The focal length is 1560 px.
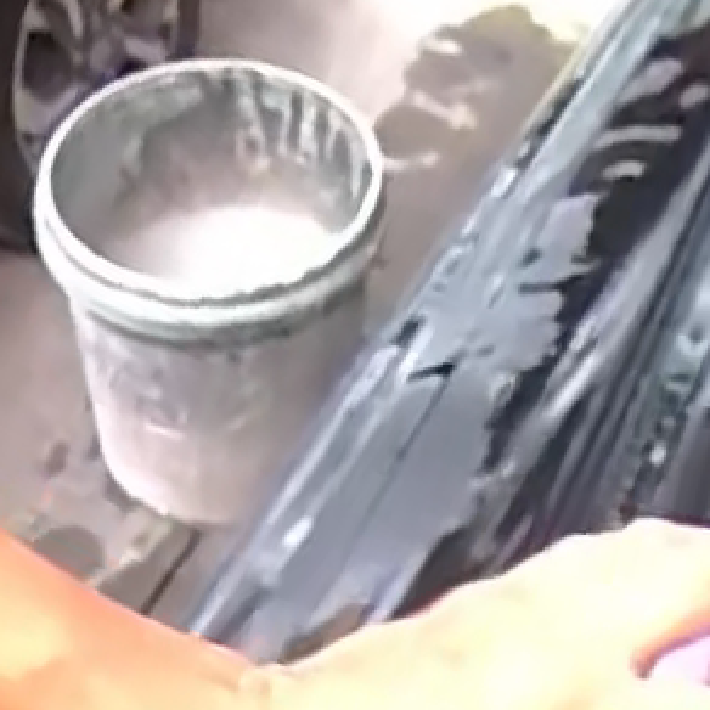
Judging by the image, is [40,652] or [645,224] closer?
[40,652]

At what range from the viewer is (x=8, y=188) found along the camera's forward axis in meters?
2.14

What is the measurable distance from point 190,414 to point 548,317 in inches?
33.94

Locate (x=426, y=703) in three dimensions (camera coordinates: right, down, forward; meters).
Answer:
(0.017, 0.083, 0.371)

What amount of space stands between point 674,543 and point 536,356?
0.13m

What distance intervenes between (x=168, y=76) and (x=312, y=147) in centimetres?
14.9

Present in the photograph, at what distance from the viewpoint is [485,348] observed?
0.55 metres

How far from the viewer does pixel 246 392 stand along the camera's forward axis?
1.43 m

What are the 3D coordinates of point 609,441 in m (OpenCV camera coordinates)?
(0.081, 0.027, 0.495)

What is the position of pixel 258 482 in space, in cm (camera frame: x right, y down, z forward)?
(-8.7, 11.6, 142.1)

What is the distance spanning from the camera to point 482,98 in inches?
104.87

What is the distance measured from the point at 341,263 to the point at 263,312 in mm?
76

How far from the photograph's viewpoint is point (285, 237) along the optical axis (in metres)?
1.57

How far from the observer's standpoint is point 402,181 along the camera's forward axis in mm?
2477

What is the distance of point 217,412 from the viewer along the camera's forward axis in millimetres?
1432

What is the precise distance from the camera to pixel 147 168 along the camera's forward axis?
1482 mm

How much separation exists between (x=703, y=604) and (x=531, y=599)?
1.69 inches

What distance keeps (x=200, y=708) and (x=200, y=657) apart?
0.72 inches

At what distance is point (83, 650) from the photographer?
382 millimetres
